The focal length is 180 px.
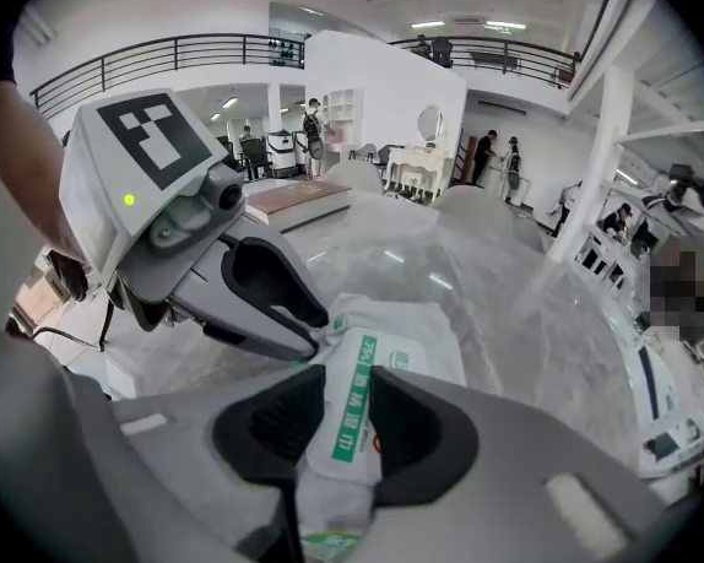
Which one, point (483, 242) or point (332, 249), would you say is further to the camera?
point (483, 242)

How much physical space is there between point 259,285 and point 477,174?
233.57 inches

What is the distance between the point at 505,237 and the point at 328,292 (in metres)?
0.471

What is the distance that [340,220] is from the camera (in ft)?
1.288

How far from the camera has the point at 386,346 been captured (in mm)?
124

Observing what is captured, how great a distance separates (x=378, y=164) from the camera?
10.988ft

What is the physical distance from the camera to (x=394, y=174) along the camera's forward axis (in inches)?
125.18

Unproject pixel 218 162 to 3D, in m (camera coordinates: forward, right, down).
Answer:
(0.087, -0.083, -0.074)

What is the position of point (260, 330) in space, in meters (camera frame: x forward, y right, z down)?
(0.105, -0.056, 0.031)

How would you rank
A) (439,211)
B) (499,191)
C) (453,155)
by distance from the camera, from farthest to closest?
(499,191), (453,155), (439,211)

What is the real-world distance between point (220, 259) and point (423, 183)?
3.531m

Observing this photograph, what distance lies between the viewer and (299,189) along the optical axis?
412 millimetres

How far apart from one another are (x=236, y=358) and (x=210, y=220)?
13.5cm

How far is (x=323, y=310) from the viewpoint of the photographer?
0.152 metres

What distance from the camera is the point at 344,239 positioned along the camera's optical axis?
0.328 metres

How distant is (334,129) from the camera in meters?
3.498

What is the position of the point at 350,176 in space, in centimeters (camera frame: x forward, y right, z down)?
(75.8, -0.7, -47.5)

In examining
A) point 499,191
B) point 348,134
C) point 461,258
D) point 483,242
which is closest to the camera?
point 461,258

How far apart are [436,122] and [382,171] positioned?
54.61 inches

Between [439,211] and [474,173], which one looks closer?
[439,211]

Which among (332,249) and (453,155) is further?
(453,155)

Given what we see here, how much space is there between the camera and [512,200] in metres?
3.886

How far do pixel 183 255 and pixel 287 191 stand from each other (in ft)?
1.238
